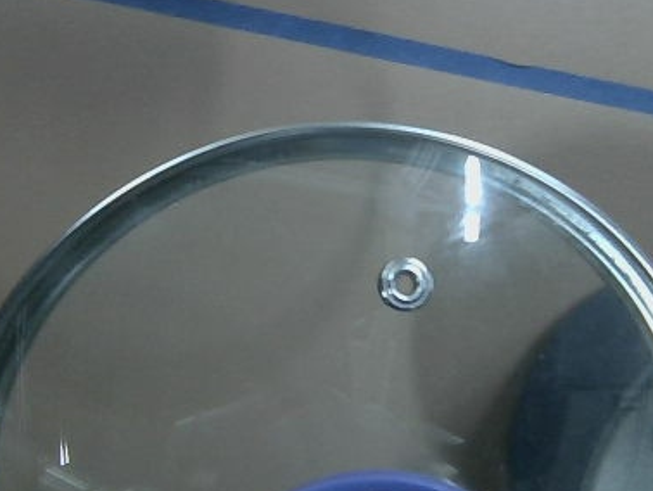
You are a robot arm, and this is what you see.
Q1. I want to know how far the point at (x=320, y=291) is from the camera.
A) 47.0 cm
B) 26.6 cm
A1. B

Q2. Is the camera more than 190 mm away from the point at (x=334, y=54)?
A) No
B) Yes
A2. B

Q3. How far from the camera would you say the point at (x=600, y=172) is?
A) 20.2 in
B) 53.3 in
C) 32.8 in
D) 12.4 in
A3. D

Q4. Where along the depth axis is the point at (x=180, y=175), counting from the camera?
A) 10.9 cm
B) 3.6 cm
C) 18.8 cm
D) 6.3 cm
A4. C

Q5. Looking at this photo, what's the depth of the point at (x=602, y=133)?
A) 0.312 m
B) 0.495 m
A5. A

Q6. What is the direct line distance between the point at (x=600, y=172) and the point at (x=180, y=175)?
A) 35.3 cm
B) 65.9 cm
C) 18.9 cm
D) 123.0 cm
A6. C

